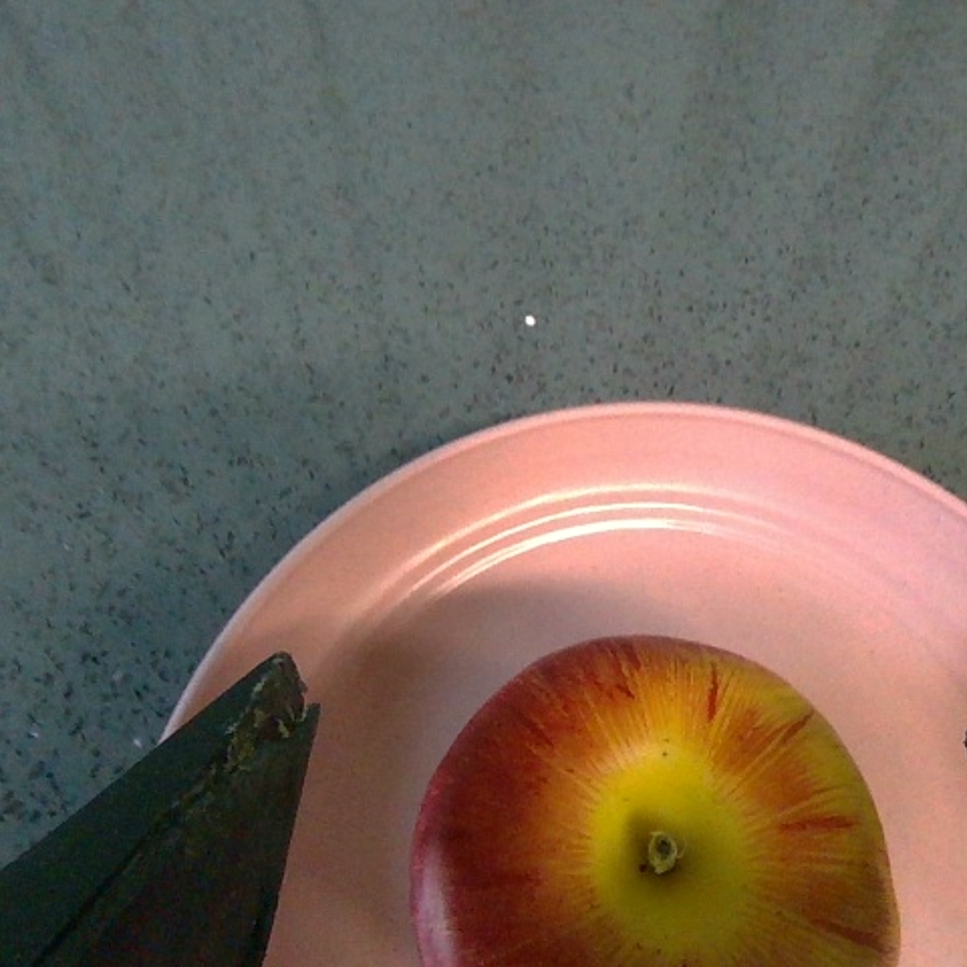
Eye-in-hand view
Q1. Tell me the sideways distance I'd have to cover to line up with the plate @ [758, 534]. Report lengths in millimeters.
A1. Probably 41 millimeters to the right.

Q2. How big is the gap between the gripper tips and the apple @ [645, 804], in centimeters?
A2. I estimate 2.2 centimeters.

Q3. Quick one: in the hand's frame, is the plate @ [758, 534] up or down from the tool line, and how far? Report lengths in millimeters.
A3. Shift 36 millimeters down.

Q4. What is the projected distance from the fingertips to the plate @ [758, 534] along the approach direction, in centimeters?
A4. That'd be 8.6 centimeters.

